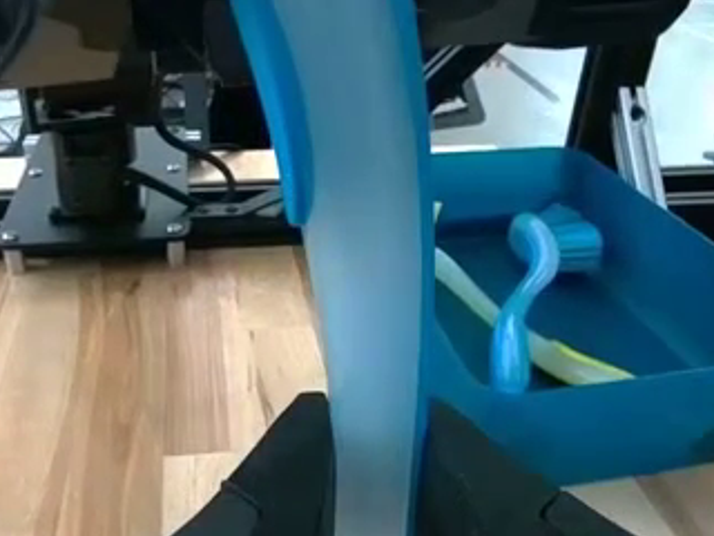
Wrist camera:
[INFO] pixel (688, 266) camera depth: 17.4 inches
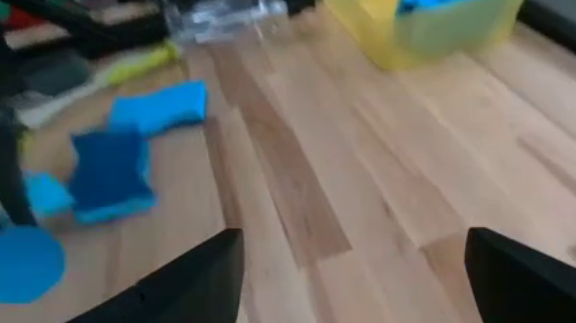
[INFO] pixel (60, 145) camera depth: 19.6 inches
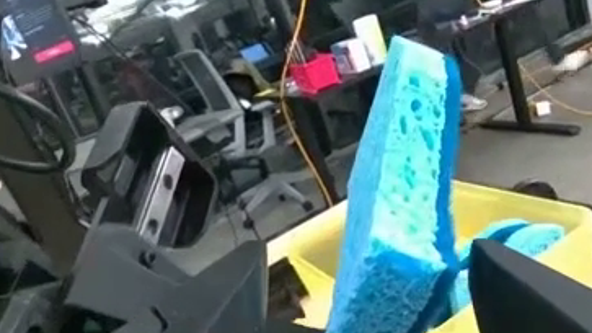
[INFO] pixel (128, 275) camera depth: 6.1 inches
